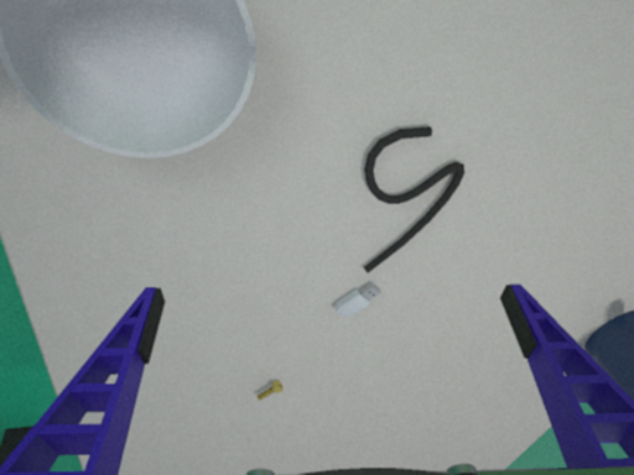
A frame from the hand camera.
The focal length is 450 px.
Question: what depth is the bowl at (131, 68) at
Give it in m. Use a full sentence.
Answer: The camera is separated from the bowl at (131, 68) by 0.206 metres.

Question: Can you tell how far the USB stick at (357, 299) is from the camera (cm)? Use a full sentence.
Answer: From the lens, the USB stick at (357, 299) is about 35.1 centimetres away.

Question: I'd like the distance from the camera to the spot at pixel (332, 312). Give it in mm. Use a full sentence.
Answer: The spot at pixel (332, 312) lies at roughly 368 millimetres from the camera.

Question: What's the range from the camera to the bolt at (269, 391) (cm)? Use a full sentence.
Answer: Relative to the camera, the bolt at (269, 391) sits at a depth of 41.7 centimetres.

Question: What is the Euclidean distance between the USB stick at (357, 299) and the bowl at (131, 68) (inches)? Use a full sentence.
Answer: Measured in 3D, the distance from the USB stick at (357, 299) to the bowl at (131, 68) is 8.8 inches.

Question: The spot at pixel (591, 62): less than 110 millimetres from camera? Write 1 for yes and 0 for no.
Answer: 0

